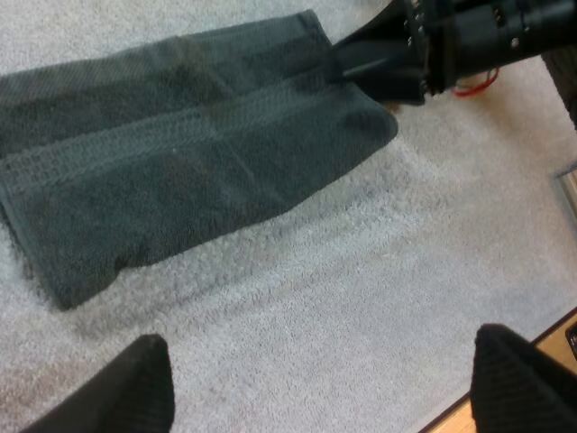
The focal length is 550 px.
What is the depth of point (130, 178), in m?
0.356
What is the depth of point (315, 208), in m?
0.421
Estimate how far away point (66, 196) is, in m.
0.333
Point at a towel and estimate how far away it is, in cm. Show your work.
Location: (181, 180)
Edges: (144, 45), (229, 232)
Size in pixels = sqrt((229 - 144)**2 + (232 - 45)**2) = 205 px
Physical size ~ 14.5 cm
Depth = focal length * physical size / size in pixels = 550 * 14.5 / 205 = 38.9 cm
